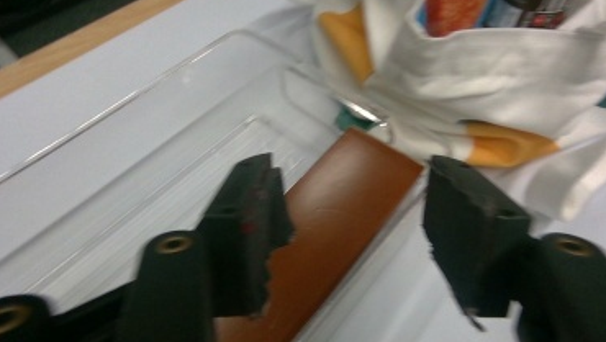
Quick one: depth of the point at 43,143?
28.4 centimetres
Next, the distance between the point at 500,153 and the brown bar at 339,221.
13.7 centimetres
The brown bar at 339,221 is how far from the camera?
16.5 centimetres
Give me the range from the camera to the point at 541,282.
6.1 centimetres
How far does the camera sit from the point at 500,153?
23.1 centimetres
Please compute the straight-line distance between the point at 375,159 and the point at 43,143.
26.2 centimetres
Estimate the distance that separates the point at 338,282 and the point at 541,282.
9.7 centimetres
